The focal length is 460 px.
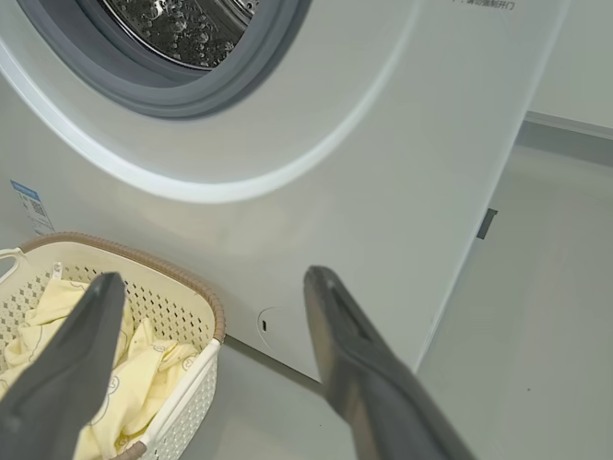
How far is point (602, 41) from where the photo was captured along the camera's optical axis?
0.765m

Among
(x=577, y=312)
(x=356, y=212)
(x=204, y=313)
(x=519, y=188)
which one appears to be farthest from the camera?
(x=519, y=188)

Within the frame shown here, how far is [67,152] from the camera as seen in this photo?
0.467 meters

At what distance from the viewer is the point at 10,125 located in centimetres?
49.0

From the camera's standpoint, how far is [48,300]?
0.498 m

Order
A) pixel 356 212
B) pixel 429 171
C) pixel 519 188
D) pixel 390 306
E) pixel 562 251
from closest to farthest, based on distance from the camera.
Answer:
1. pixel 429 171
2. pixel 356 212
3. pixel 390 306
4. pixel 562 251
5. pixel 519 188

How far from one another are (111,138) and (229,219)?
0.162 m

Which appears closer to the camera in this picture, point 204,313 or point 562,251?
point 204,313

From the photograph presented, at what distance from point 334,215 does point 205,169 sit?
0.134 metres

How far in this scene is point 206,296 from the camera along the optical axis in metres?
0.439

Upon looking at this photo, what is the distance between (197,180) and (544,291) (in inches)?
19.49

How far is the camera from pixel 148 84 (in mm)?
391

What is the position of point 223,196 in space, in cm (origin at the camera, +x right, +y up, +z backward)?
(-7.3, 3.0, -40.3)

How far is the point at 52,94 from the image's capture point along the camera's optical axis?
0.445 metres

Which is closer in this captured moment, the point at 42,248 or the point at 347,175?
the point at 347,175

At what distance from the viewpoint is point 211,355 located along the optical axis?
382 millimetres

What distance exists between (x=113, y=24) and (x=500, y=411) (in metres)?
0.565

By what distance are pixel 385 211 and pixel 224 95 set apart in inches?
5.85

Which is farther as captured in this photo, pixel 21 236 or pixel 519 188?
pixel 519 188

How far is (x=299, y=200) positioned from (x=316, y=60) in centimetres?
10.4

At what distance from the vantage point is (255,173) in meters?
0.385

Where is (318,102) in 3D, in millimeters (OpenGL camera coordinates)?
(7, 86, -319)

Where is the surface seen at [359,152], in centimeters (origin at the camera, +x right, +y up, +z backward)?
(3.3, 5.0, -31.0)
